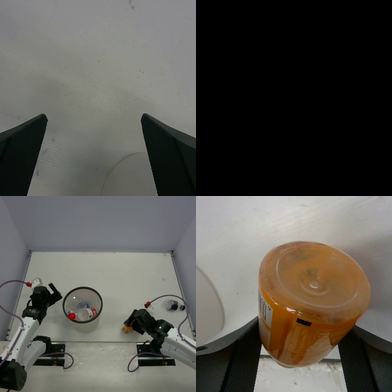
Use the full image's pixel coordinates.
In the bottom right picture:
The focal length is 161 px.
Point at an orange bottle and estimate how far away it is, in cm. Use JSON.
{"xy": [310, 302], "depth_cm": 7.8}
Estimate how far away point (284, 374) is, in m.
0.257
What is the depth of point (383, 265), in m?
0.132
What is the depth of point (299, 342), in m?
0.085
